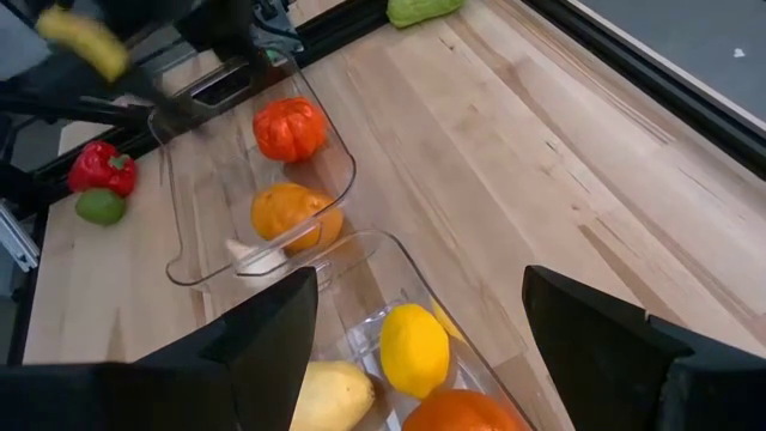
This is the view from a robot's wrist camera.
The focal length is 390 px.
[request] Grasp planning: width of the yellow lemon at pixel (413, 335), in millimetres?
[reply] 50
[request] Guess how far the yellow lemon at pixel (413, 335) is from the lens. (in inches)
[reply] 11.1
